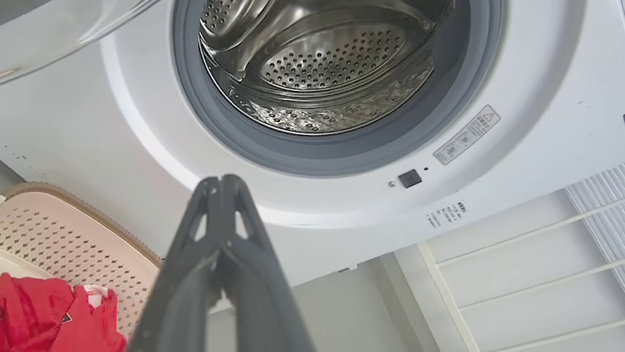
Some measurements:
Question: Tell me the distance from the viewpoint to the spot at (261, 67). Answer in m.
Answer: Approximately 0.843 meters

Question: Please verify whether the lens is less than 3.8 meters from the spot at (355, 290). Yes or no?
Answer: Yes

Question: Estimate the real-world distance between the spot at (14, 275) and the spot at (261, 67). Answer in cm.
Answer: Approximately 59.8 centimeters

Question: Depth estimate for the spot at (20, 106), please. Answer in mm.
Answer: Approximately 443 millimeters

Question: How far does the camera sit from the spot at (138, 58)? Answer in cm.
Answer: Approximately 43.1 centimeters

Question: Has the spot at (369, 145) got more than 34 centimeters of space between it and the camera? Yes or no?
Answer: Yes

